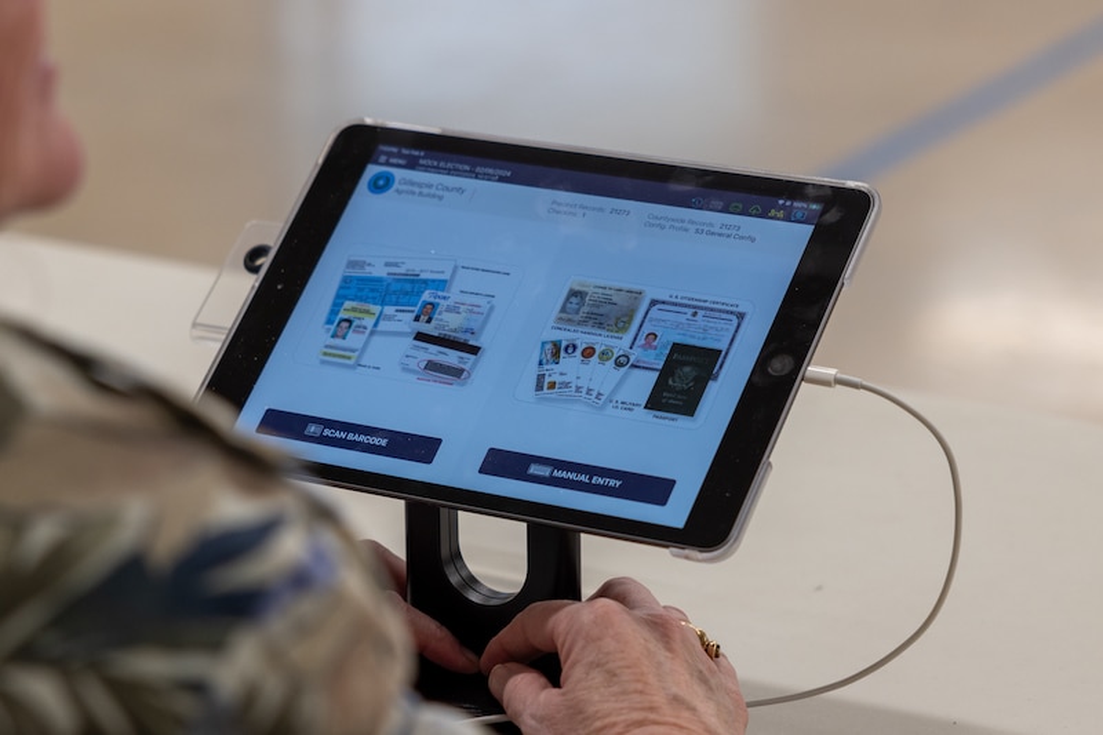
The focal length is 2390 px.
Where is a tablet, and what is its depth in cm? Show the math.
Pixel: (543, 331)
Edges: (235, 331), (819, 331)
Size in the image = 819 − 235 = 584 px
Physical size ≈ 26.0 cm
Depth = focal length × physical size ÷ size in the image = 2390 × 26.0 ÷ 584 = 106.4 cm
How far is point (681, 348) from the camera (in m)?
1.041
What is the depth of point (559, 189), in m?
1.099
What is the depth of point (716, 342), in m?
1.037
